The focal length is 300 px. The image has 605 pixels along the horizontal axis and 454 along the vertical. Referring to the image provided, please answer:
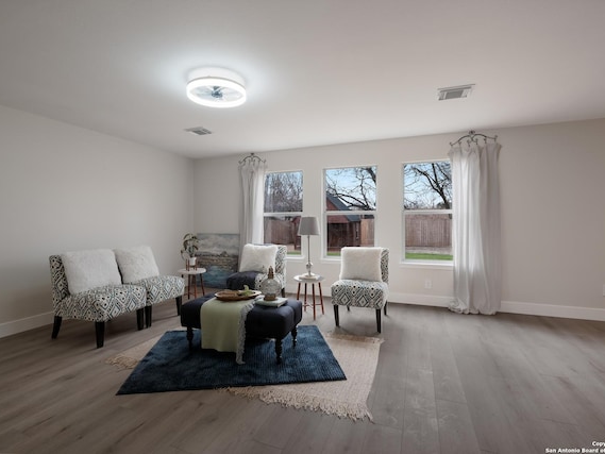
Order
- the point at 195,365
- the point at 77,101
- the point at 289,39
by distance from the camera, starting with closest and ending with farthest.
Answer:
the point at 289,39
the point at 195,365
the point at 77,101

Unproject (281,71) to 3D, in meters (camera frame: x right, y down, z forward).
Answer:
(-0.19, -1.33, 2.56)

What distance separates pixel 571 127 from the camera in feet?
12.7

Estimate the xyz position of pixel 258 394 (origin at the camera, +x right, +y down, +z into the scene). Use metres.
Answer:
(-0.31, 1.19, 2.12)

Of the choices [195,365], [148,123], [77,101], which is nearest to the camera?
[195,365]

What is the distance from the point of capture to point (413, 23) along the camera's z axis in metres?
1.97

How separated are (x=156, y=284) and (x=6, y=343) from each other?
4.84 ft

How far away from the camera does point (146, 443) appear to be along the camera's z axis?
1.64 metres

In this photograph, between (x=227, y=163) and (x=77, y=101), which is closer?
(x=77, y=101)

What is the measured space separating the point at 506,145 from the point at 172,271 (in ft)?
18.6

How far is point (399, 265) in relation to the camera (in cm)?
460

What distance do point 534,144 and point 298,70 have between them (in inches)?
135

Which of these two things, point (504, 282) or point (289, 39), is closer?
point (289, 39)

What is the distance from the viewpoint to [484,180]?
13.6 feet

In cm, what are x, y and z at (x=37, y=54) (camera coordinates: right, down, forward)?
(-204, -132, 226)

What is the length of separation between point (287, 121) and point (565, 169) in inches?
142

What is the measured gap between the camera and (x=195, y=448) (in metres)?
1.62

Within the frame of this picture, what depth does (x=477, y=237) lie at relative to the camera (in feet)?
13.6

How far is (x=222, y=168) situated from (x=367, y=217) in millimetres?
2886

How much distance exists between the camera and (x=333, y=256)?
5.07m

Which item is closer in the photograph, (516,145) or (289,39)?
(289,39)

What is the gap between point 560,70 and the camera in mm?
2601

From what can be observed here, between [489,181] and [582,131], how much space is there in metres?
1.17
